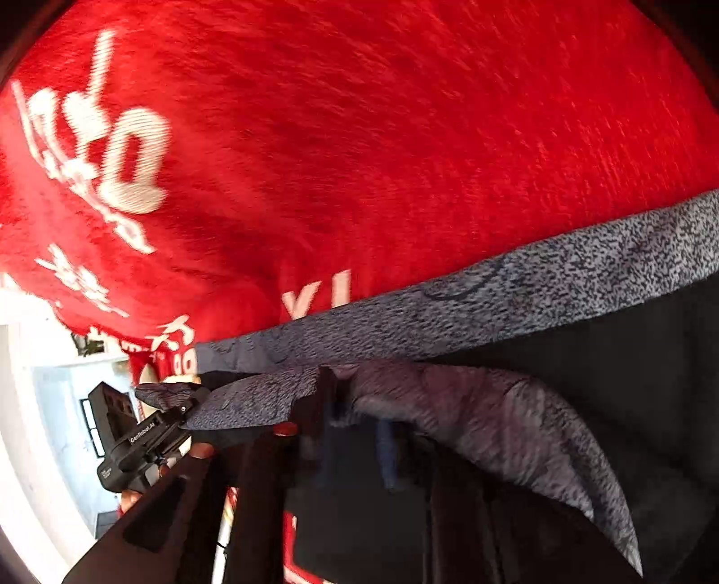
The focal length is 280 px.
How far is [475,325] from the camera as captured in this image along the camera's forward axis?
0.13 meters

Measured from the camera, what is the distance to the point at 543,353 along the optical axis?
108 millimetres

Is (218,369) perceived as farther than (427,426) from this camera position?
Yes

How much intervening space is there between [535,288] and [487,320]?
3.0 cm

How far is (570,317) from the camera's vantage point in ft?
0.33

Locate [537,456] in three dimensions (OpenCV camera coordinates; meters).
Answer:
(0.059, 0.049, 0.063)

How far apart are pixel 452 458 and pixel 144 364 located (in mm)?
1395

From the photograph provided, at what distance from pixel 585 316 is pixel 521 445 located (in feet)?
0.24

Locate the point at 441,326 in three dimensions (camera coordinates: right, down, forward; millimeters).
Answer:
(48, 13, 145)

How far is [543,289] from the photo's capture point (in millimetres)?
105

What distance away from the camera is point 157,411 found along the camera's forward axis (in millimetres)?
233

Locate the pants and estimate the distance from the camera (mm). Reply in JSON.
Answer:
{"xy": [517, 431], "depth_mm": 71}

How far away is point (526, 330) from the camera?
4.45 inches

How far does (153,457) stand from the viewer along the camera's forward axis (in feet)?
0.69

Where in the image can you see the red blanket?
(382, 135)

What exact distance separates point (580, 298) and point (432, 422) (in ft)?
0.30

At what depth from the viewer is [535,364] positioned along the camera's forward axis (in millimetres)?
111

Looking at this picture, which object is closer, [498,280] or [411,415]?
[411,415]
